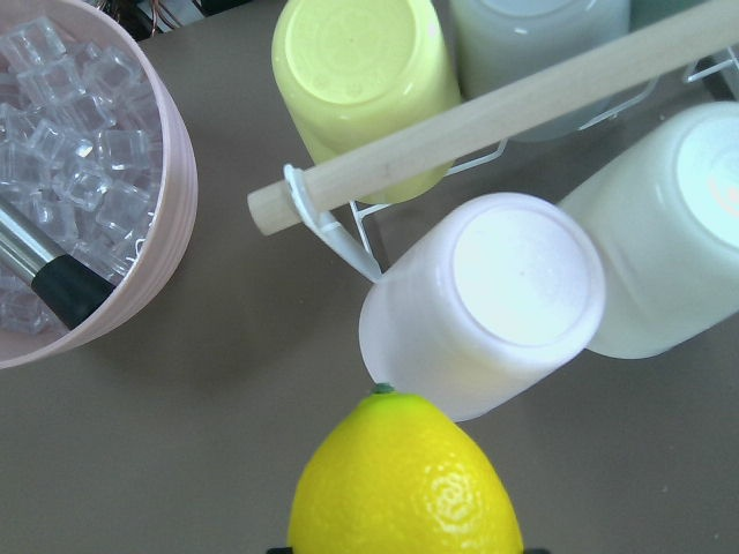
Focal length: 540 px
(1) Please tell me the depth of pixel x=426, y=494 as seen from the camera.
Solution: 11.7 cm
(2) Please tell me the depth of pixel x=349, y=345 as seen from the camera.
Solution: 33.1 cm
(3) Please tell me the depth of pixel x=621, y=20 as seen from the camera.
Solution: 17.8 cm
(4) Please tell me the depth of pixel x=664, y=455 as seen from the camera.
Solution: 29.4 cm
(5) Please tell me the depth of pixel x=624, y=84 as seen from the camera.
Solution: 15.1 cm
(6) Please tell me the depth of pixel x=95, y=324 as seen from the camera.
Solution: 26.1 cm
